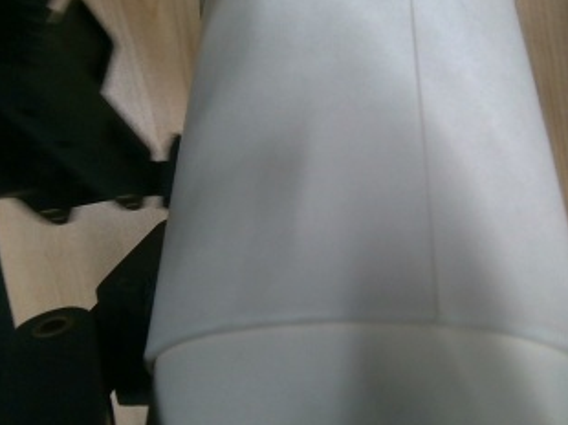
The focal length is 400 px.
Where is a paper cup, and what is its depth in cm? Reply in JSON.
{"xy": [372, 176], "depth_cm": 6.1}
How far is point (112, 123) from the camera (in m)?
0.10
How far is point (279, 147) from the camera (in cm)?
6.5
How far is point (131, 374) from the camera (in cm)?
7.8
